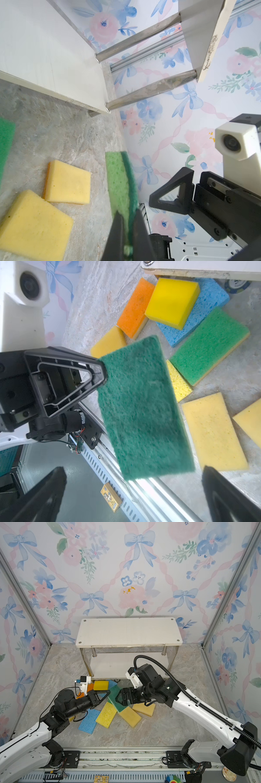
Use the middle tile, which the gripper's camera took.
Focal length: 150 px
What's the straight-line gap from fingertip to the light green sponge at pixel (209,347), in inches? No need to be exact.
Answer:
I estimate 10 in.
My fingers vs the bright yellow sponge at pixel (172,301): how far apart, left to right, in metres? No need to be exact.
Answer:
0.08 m right.
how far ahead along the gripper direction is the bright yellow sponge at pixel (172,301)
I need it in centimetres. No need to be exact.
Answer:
26 cm along the approach axis.
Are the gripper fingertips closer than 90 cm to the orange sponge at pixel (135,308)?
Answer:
yep
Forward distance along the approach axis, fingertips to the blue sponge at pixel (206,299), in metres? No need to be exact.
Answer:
0.24 m along the approach axis.
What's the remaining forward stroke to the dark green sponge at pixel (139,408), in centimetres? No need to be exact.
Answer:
Around 5 cm to go.
